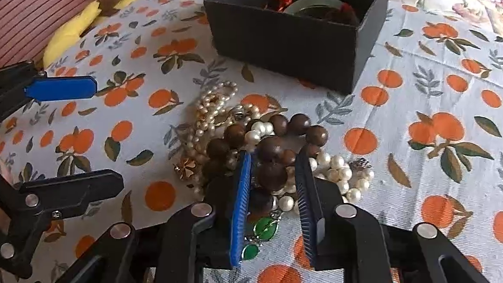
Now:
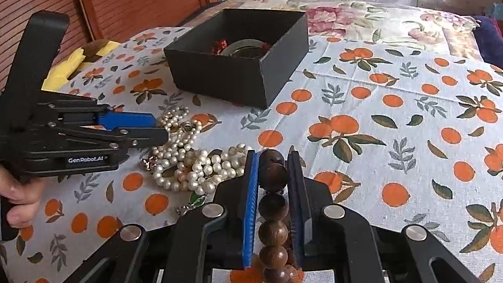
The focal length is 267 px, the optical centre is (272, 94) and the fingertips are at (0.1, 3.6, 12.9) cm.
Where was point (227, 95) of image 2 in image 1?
[292, 69]
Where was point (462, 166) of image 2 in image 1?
out of view
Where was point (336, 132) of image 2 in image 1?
[440, 138]
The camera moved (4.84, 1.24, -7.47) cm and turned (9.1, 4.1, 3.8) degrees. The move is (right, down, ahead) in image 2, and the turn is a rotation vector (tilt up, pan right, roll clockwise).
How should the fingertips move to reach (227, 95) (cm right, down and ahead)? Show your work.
Match in image 1: (292, 69)
Lens distortion: small
With the camera's turn undone = (292, 69) rotated by (-9.1, -4.1, -3.8) degrees = (273, 111)
Shift in x = 273 - 227 = 46 px
Pixels from centre = 273 - 272 = 1 px
Depth = (focal length * move right - pixels from centre * move ahead) / shift = (267 * 4.84 - 1 * (-7.47)) / 46 = (1292.28 - (-7.47)) / 46 = 1299.75 / 46 = 28.3 cm
Right of the camera = (x - centre x) * depth / focal length = (227 - 272) * 28.3 / 267 = -4.8 cm
Down from the camera = (y - centre y) * depth / focal length = (95 - 94) * 28.3 / 267 = 0.1 cm
From the fingertips = (right, down, depth) - fingertips = (-4.8, 0.1, 28.3) - (0.1, 3.6, 12.9) = (-4.9, -3.5, 15.4) cm
Is that point where the fingertips would close? no
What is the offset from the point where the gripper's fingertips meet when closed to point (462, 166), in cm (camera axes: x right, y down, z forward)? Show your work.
Match in image 1: out of view, so can't triangulate
Depth ~ 17.3 cm
Right of the camera ~ 15.6 cm
Down from the camera ~ 6.0 cm
From the fingertips = (right, down, depth) - fingertips = (15.6, 6.0, 17.3) - (0.1, 3.6, 12.9) = (15.5, 2.4, 4.4) cm
Is that point where the fingertips would close? no
